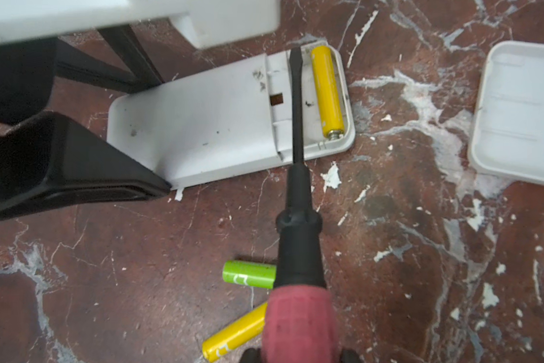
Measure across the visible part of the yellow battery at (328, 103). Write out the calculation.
True span ≈ 4.2 cm
Edge pixels: (320, 45), (334, 139)
Span in pixels = √((334 − 320)² + (139 − 45)²) = 95 px
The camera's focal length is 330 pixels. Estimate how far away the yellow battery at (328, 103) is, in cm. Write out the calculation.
Distance = focal length × true span ÷ span in pixels = 330 × 4.2 ÷ 95 = 14.6 cm
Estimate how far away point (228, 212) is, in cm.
17.3
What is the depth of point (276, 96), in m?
0.159
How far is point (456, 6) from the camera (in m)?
0.165
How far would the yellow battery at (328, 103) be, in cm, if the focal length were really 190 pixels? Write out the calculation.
Distance = focal length × true span ÷ span in pixels = 190 × 4.2 ÷ 95 = 8.4 cm
